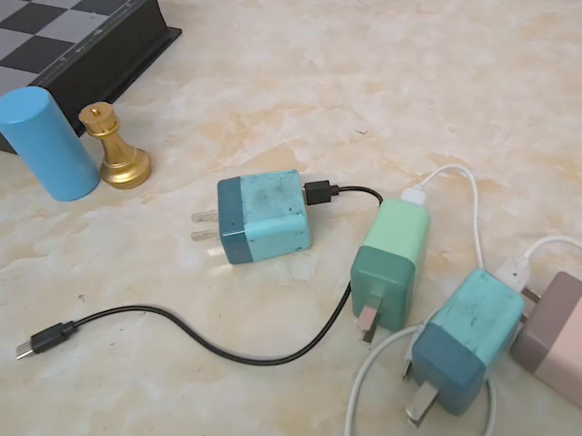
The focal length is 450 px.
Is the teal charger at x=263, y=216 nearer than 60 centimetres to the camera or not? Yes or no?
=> Yes
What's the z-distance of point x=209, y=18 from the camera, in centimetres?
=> 42.8 centimetres
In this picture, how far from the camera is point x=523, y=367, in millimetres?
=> 189 millimetres
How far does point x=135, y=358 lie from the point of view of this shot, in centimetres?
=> 23.3 centimetres
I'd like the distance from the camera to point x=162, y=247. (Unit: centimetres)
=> 27.3 centimetres
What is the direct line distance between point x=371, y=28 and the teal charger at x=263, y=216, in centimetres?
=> 23.1 centimetres
